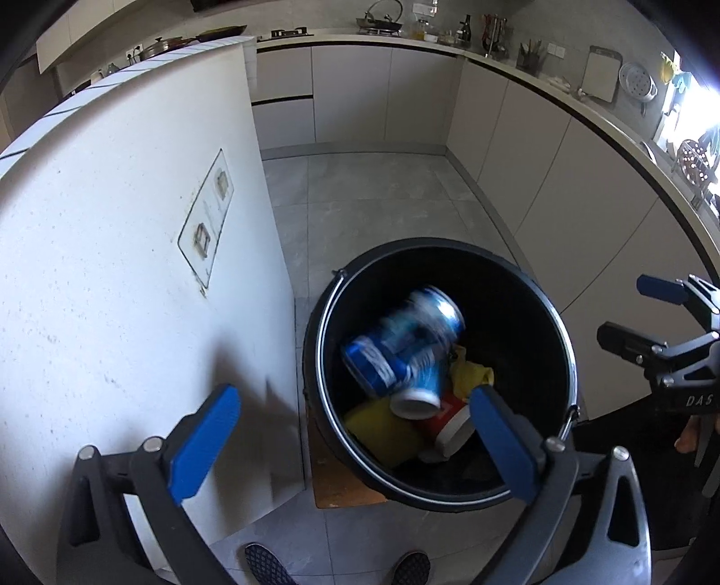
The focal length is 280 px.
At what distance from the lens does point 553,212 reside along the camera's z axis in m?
0.803

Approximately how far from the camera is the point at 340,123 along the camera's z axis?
1385 mm

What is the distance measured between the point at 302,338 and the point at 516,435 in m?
0.880

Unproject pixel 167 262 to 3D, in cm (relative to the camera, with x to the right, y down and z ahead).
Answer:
(-15.2, -3.7, 19.0)

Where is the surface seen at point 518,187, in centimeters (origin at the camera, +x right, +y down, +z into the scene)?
(74.5, -53.6, 98.2)

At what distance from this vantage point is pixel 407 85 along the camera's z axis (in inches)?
46.34

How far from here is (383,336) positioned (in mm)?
267

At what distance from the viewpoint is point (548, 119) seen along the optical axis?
653 millimetres

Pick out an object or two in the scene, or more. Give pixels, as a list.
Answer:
- white partition wall (113, 270)

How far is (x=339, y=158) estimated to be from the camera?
1.540 meters

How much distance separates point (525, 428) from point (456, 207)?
1.460m

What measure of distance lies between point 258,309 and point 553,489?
0.493m

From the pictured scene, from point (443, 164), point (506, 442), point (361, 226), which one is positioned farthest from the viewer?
point (443, 164)

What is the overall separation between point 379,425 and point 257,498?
22.1 cm

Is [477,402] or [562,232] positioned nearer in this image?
[477,402]

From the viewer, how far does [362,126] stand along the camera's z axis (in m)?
1.420

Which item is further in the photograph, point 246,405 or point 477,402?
point 246,405

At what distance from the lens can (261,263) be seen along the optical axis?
0.528m
